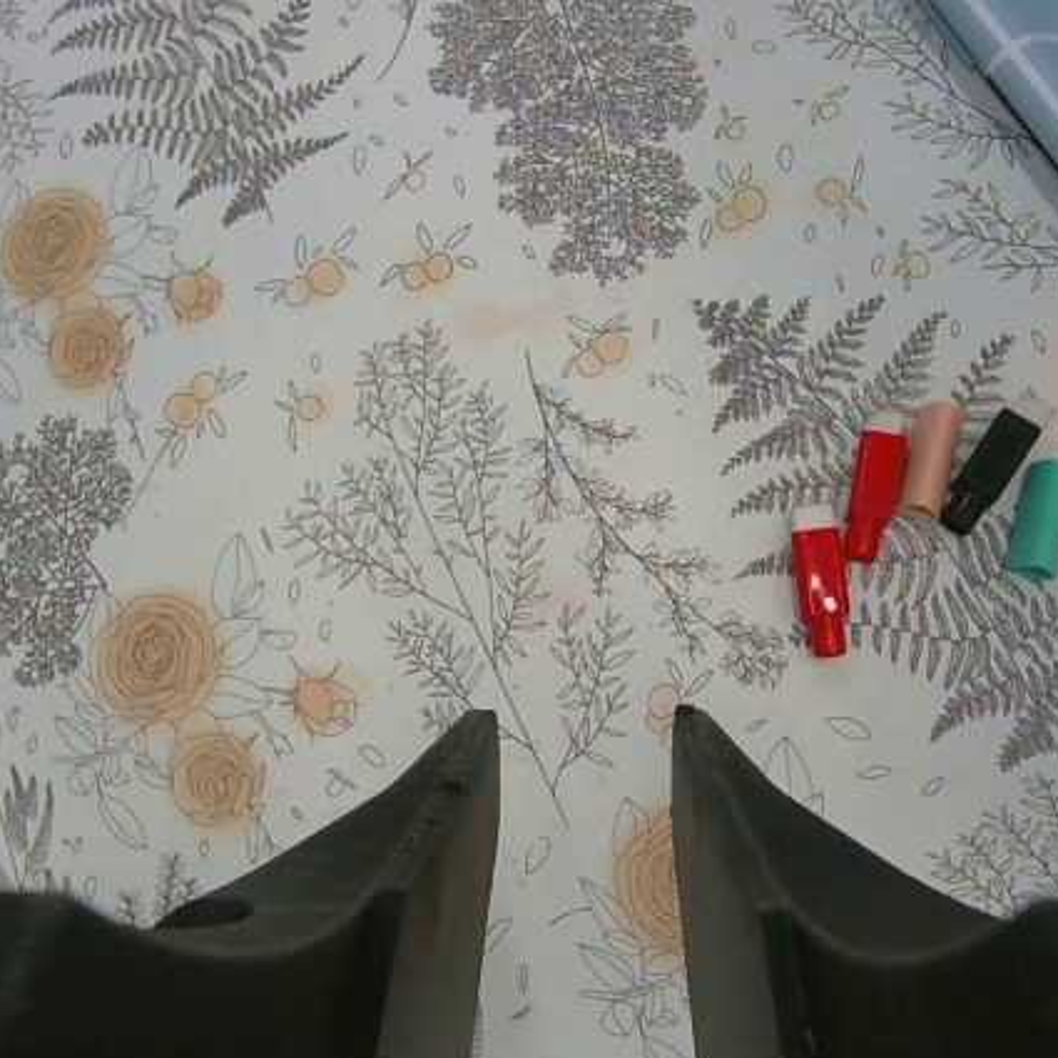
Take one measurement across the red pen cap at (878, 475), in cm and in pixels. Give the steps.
True size: about 4.4 cm
Endpoints: (865, 562), (889, 409)
Size in pixels = sqrt((889 - 865)^2 + (562 - 409)^2) = 155 px
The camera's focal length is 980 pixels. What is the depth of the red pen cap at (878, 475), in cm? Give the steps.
Distance from the camera = focal length * true size / size in pixels = 980 * 4.4 / 155 = 27.8 cm
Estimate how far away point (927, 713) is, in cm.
25.9
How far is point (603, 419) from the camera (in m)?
0.285
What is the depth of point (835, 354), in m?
0.278
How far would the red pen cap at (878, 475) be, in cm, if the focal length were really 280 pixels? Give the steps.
Distance from the camera = focal length * true size / size in pixels = 280 * 4.4 / 155 = 7.9 cm
